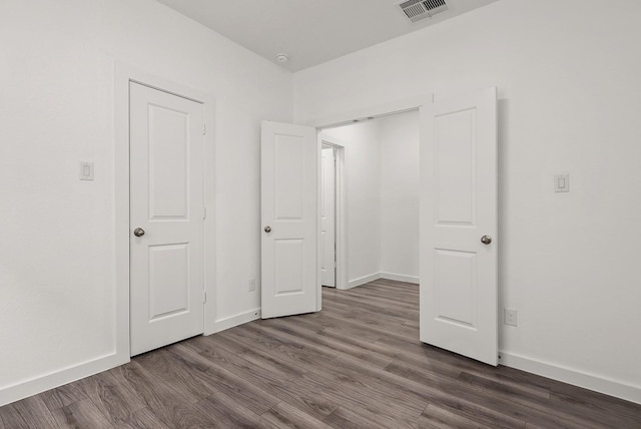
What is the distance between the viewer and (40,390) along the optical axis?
198 centimetres

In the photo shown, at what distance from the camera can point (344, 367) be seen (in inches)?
91.1

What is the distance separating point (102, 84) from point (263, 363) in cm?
235

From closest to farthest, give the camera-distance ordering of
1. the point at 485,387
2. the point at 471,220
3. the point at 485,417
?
the point at 485,417, the point at 485,387, the point at 471,220

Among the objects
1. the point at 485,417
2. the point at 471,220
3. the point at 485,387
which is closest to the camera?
the point at 485,417

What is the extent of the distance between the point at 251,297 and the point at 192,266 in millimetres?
787

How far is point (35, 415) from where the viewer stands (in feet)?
5.77

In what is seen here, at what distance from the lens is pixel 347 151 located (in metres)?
4.69

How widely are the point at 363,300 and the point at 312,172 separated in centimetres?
176

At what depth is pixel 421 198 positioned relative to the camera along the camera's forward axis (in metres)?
2.76

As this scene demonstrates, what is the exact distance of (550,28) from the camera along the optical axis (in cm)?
226

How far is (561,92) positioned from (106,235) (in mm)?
3388

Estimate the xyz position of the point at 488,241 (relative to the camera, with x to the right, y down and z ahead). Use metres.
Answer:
(1.25, 0.20, 2.36)

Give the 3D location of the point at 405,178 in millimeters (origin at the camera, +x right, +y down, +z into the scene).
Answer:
(1384, -581, 5180)

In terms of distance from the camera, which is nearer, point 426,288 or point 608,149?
point 608,149

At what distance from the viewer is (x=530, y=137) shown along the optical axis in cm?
233

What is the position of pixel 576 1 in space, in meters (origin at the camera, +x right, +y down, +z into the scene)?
(1.75, -1.46, 2.17)

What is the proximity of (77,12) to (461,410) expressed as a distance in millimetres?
3522

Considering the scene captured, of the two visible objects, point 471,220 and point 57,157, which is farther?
point 471,220

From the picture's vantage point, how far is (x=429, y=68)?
285 cm

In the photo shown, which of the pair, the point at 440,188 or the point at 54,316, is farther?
the point at 440,188

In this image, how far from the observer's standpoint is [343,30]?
2.98m

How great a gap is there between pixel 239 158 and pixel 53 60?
5.13 feet
